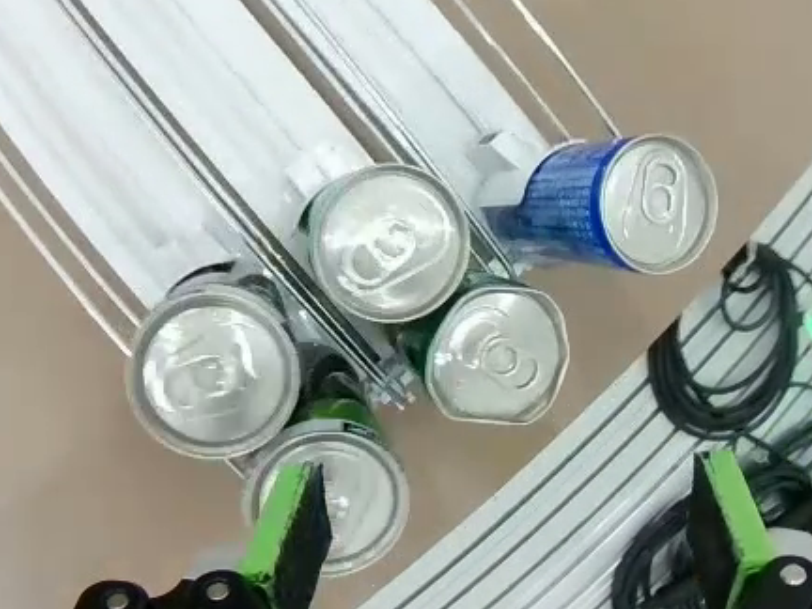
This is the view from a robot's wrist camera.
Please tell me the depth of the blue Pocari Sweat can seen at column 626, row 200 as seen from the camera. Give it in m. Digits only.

0.231

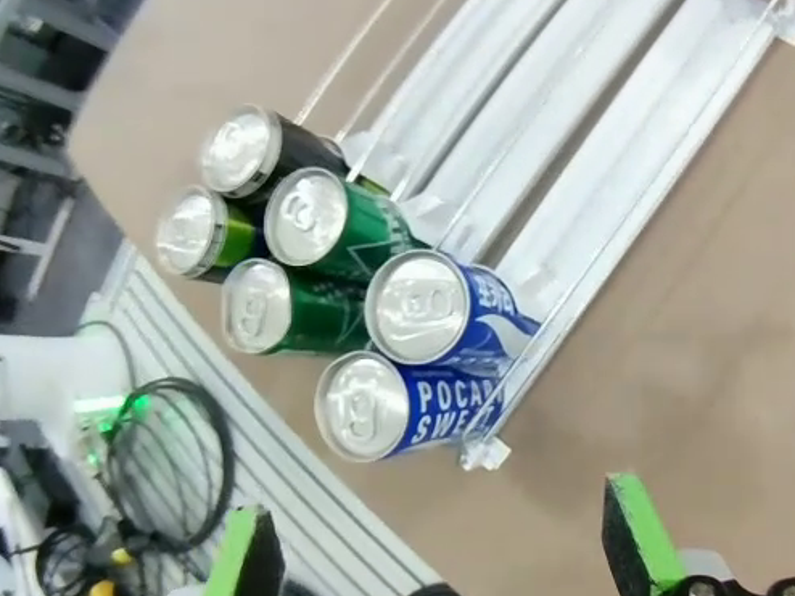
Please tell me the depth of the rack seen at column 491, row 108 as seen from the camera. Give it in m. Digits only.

0.395

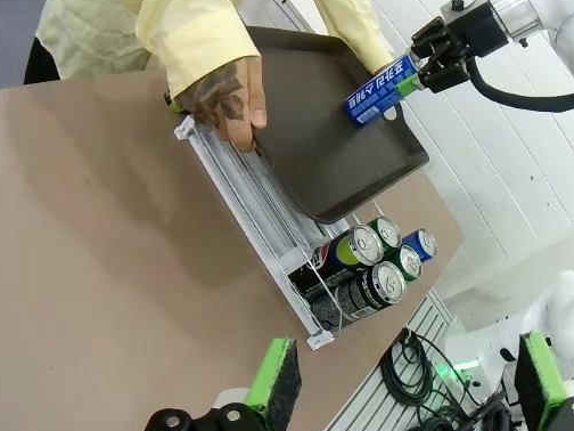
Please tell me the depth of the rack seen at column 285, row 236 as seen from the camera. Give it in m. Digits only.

0.616

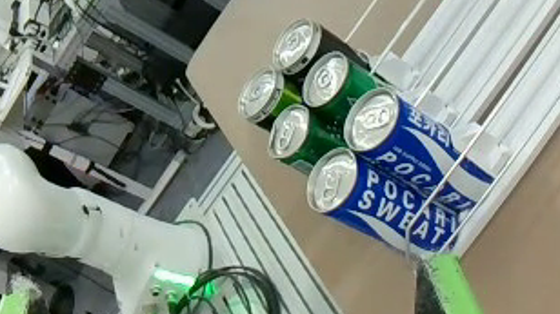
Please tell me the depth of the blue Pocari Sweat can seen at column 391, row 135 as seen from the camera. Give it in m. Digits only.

0.468

